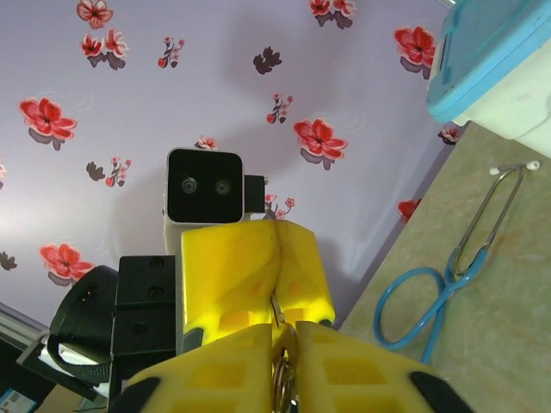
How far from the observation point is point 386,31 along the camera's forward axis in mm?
679

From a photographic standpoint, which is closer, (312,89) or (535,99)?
(535,99)

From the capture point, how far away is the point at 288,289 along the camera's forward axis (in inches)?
3.88

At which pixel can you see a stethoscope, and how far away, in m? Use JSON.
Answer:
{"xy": [431, 301], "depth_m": 0.449}

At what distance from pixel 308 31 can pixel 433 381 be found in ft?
2.390

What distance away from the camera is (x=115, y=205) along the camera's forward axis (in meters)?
0.689

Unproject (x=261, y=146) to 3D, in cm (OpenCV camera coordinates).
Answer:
(-3.5, -12.5, 69.5)

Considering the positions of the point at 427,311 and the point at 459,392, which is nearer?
the point at 459,392

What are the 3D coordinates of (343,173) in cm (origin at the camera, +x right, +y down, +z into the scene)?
(13.7, -7.1, 70.6)

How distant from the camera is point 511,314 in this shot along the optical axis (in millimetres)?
329

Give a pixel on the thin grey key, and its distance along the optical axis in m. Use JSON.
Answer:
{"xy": [275, 308], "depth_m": 0.098}

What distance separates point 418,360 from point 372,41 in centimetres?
59.3

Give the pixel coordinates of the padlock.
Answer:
(282, 374)

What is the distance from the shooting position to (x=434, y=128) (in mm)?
700

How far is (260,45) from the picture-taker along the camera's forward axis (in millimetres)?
676

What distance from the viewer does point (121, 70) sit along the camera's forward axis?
671 millimetres

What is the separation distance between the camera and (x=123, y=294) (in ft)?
0.485

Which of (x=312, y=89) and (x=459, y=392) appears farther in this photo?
(x=312, y=89)

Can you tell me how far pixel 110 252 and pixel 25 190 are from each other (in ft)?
0.696

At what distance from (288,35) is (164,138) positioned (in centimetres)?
32.7
